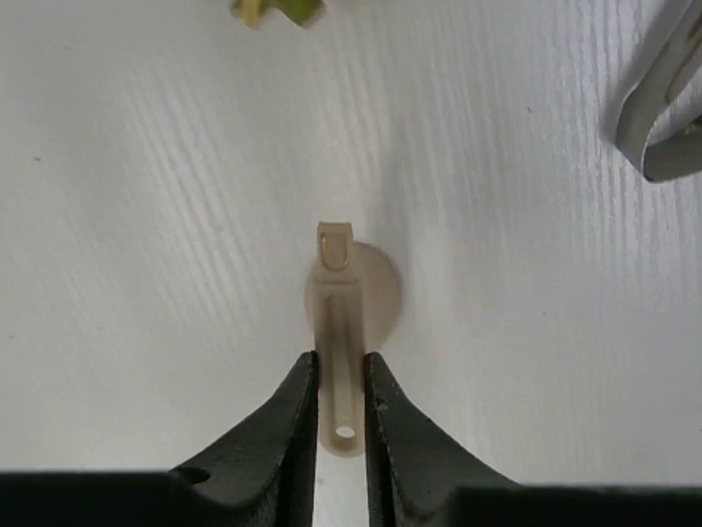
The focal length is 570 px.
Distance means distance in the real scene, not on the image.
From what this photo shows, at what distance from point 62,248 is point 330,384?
5.37 inches

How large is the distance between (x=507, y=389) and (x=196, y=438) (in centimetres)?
13.6

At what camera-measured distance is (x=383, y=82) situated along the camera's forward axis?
0.573 ft

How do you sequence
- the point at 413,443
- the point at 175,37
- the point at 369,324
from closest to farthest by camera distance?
the point at 413,443
the point at 175,37
the point at 369,324

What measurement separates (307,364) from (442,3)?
10.8cm

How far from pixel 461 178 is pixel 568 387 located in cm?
8.7

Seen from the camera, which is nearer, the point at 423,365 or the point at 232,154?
the point at 232,154

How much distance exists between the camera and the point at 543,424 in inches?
8.42

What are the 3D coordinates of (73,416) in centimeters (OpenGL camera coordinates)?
(-12.7, -7.0, -25.9)

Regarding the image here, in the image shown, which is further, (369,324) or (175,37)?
(369,324)

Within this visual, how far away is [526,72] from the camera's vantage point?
0.545ft

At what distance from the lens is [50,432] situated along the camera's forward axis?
26.7 cm

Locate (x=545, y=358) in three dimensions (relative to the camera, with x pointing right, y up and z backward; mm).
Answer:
(69, -34, -202)

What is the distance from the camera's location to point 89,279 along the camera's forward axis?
8.86 inches

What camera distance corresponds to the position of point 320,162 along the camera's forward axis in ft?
0.618

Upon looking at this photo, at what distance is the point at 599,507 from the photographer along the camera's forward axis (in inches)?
1.29

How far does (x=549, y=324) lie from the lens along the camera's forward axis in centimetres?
19.7

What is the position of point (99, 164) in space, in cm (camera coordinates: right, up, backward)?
(-8.9, 3.5, -20.3)

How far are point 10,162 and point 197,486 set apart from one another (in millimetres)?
190

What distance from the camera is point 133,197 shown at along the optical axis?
20.6 centimetres

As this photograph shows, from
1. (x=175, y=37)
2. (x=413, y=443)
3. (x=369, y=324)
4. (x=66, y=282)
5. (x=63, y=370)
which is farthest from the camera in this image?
(x=63, y=370)

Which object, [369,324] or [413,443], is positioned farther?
[369,324]

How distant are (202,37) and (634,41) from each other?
0.414ft
